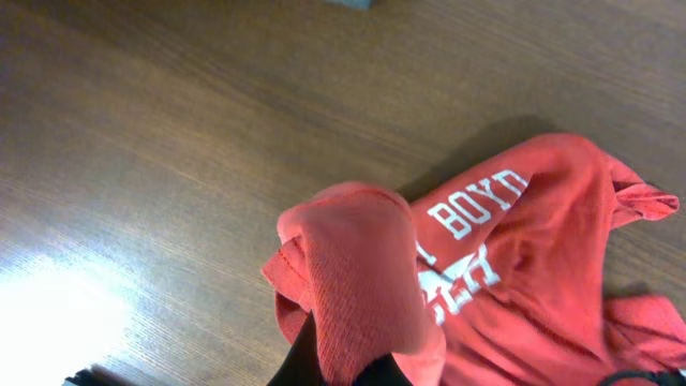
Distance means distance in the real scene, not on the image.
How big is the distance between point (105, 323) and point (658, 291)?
56.8cm

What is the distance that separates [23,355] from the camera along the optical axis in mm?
351

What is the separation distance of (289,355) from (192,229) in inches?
13.17

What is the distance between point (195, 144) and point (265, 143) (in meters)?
0.076

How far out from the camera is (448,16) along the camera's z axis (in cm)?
39.3

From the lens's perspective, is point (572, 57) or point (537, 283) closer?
point (537, 283)

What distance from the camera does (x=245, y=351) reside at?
0.349 metres

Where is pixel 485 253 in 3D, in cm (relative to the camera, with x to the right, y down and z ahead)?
(14.2, 6.0, 35.0)

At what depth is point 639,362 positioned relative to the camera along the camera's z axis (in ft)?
1.102

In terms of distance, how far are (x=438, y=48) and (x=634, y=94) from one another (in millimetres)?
220

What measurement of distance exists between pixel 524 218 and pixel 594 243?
7.0 cm

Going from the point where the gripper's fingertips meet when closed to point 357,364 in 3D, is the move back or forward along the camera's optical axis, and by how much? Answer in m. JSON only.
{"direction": "back", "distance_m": 0.034}

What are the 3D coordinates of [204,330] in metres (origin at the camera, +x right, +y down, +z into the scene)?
(-0.142, 0.139, 0.352)

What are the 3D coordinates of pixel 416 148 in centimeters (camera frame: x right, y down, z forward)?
(7.7, -4.9, 37.3)

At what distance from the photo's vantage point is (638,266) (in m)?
0.357

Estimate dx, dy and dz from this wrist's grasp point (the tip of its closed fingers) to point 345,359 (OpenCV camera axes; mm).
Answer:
(1, -2, -28)

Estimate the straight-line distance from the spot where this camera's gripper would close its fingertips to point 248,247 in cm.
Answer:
28.5

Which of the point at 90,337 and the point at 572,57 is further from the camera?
the point at 572,57

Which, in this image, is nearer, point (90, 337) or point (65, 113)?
point (90, 337)

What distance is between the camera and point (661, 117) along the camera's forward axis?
37.6 cm

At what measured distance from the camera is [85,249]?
363mm

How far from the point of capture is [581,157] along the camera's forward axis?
34.2cm

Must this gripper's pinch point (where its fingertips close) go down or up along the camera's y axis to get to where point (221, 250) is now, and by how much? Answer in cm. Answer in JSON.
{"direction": "down", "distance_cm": 2.5}

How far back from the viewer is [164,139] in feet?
1.235

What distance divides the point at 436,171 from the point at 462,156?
3.3cm
